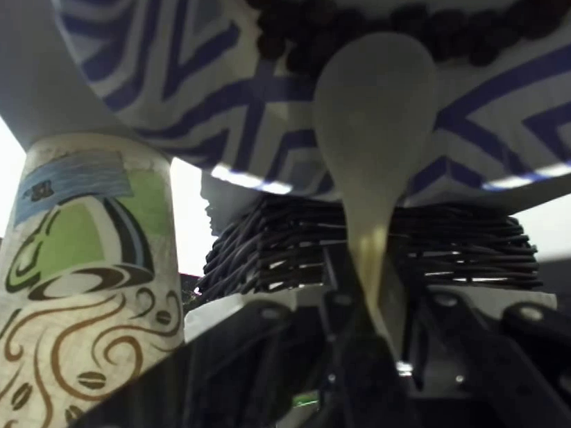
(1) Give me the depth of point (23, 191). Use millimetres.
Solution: 192 mm
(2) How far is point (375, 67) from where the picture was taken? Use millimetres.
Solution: 139 mm
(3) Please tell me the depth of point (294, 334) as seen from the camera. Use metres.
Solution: 0.119 m
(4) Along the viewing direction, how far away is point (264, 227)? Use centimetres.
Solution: 23.8 cm
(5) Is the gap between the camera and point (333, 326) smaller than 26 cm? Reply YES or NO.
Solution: YES
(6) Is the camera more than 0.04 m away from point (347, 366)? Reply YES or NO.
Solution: YES
